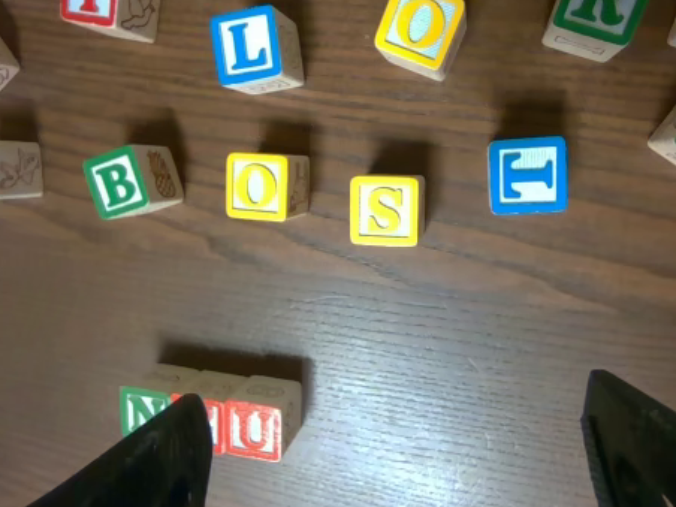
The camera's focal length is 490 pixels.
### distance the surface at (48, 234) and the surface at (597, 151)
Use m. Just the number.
0.302

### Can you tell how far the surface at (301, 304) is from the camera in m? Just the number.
0.262

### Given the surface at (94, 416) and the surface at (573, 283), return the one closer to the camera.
surface at (573, 283)

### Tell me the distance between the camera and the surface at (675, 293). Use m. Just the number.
0.209

